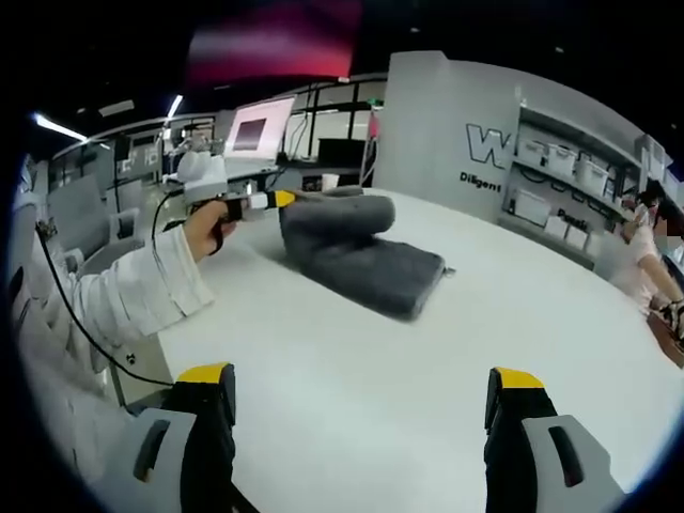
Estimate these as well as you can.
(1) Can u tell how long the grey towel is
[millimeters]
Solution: 270
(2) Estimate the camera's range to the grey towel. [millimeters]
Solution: 368
